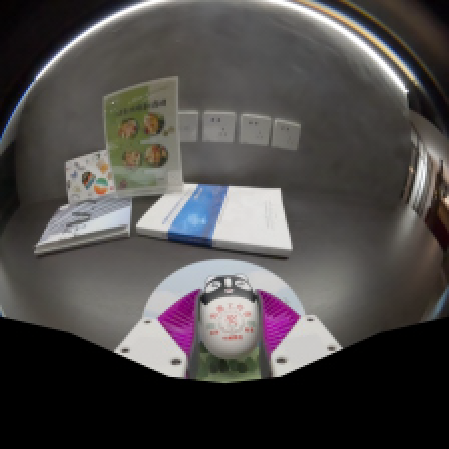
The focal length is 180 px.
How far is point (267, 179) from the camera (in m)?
0.543
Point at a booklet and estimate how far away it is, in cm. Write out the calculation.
Location: (241, 219)
Edge pixels: (145, 215), (286, 222)
Size in pixels = √((286 - 145)² + (222 - 215)²) = 141 px
Physical size ≈ 30.0 cm
Distance from the camera = focal length · physical size / size in pixels = 180 · 30.0 / 141 = 38.3 cm
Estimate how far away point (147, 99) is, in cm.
30.8
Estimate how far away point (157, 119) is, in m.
0.343
